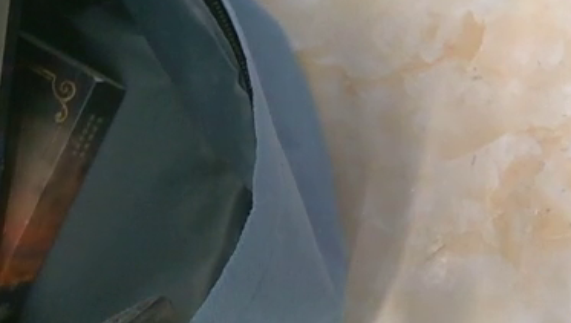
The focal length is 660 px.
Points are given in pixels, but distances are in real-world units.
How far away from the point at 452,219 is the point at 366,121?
2.21 inches

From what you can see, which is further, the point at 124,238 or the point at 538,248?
the point at 124,238

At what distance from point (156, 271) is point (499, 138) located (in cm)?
15.4

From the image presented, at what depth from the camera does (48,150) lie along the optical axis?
11.79 inches

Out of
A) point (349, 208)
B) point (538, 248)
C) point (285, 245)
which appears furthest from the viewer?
point (349, 208)

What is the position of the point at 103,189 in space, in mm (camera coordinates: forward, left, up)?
(303, 78, -13)

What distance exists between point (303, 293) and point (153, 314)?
0.087 m

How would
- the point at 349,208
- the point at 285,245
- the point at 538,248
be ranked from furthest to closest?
the point at 349,208
the point at 538,248
the point at 285,245

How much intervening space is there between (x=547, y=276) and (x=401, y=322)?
6.2 centimetres

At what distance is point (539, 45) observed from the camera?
0.260 m

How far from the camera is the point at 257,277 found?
0.623 ft

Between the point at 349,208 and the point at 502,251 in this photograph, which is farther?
the point at 349,208

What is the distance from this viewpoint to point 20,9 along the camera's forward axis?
0.281 meters

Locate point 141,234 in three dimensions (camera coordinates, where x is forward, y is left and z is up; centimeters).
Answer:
(29.5, 6.0, -3.2)

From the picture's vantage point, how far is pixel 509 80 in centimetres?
26.3

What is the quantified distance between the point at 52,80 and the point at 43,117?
0.016 meters

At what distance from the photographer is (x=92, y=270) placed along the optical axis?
30.0 cm

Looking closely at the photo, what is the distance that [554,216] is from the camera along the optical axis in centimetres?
24.8

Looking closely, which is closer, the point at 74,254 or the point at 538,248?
the point at 538,248

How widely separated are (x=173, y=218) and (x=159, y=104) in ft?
0.163

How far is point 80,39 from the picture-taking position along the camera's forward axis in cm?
30.7

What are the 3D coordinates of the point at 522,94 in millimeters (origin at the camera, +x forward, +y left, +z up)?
(260, -96, 28)

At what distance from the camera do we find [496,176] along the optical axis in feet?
0.849
